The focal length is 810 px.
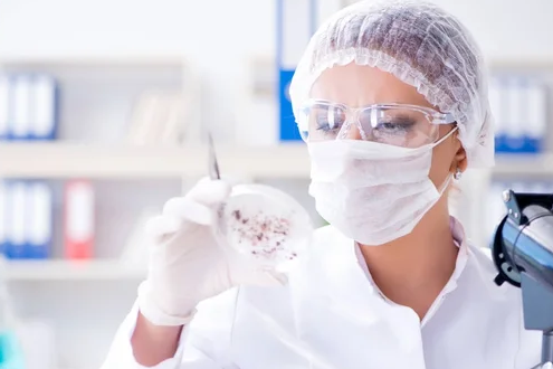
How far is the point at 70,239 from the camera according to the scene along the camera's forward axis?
12.3 feet

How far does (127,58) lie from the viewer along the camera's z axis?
12.4 ft

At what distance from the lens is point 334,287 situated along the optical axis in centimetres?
135

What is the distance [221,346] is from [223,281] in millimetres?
273

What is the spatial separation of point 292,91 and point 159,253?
0.55 m

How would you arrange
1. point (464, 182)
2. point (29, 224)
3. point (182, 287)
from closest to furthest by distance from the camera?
point (182, 287)
point (464, 182)
point (29, 224)

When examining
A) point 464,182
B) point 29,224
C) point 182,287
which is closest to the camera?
point 182,287

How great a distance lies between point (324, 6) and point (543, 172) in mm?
1308

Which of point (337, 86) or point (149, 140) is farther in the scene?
point (149, 140)

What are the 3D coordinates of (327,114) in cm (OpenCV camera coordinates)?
(8, -11, 128)

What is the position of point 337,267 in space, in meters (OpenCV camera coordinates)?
(0.10, 0.14, 1.37)

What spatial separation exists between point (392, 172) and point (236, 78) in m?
2.78

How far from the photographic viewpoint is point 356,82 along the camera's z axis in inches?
49.8

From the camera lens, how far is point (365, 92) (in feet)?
4.11

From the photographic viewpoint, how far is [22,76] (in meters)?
3.69

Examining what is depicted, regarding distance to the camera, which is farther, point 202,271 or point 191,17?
point 191,17

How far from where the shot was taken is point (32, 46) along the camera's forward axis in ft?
13.1

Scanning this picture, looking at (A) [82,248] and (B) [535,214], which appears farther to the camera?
(A) [82,248]

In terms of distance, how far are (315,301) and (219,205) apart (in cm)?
41

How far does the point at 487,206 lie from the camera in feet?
11.6

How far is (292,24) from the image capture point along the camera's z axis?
1.85 metres

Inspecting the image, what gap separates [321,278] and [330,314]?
69 millimetres

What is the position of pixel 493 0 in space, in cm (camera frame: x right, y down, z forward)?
(106, -90, 398)
